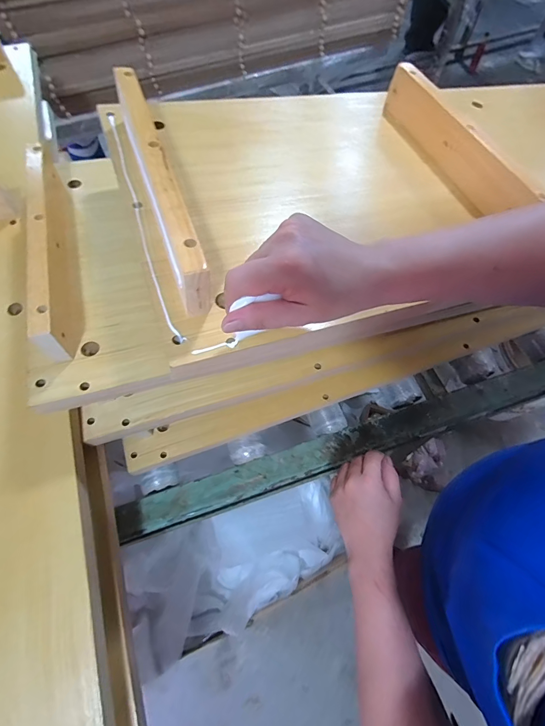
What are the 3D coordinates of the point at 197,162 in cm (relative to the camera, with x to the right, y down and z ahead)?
(-8.9, -24.0, 41.2)

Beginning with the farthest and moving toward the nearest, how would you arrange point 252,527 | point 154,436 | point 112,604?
point 252,527 → point 154,436 → point 112,604

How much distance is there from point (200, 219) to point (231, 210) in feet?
0.131

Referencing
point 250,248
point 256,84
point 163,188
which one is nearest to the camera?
point 163,188

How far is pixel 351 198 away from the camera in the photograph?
41.8 centimetres

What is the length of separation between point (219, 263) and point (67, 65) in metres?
0.969

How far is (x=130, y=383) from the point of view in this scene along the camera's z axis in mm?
374

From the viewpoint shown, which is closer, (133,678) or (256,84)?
(133,678)

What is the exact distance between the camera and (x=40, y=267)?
0.365 metres

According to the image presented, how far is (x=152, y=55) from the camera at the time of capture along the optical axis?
0.927 metres

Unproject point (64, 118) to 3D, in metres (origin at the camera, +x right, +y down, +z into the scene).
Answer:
(-0.576, -0.679, 0.954)

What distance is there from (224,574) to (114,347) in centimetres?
57.9

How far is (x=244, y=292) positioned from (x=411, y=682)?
1.229 ft

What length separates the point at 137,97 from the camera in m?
0.357

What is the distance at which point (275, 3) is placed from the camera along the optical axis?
933 millimetres

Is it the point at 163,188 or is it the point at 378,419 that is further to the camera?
the point at 378,419

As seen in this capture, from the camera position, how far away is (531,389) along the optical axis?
1.988ft

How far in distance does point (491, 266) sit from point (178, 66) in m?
1.139

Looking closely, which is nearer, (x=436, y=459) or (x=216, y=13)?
(x=216, y=13)

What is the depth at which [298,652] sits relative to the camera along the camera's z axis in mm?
1018

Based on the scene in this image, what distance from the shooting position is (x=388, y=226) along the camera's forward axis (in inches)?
15.99

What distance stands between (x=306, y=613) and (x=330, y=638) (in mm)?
94

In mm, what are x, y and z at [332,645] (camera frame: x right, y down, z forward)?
(180, 844, 1028)
